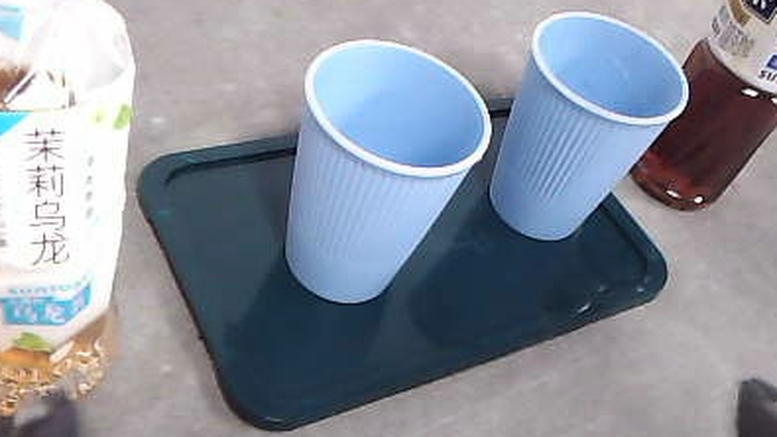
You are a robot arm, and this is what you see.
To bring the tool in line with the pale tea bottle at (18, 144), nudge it left.
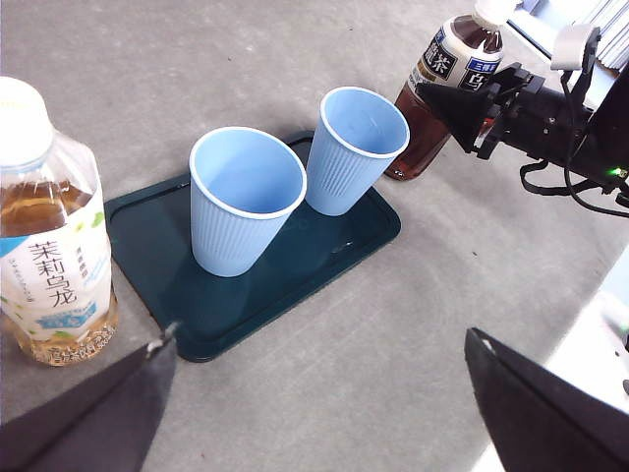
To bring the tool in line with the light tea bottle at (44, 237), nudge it left.
